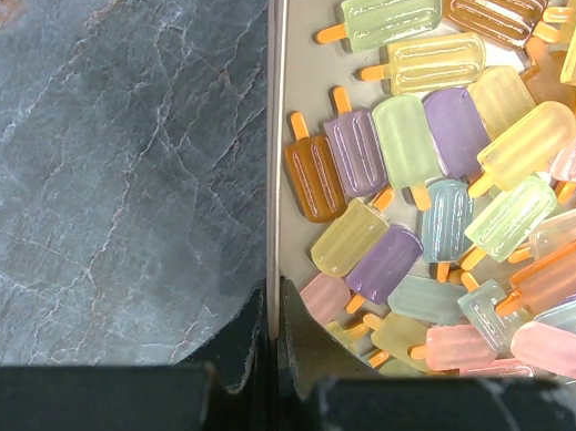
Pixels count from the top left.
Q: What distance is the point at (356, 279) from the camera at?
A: 14.8cm.
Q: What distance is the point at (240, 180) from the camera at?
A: 14.4cm.
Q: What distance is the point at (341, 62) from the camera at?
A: 13.2cm.
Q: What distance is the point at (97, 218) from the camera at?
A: 14.8cm.
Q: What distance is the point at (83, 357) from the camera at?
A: 16.5cm.
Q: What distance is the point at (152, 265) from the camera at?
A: 15.3cm.
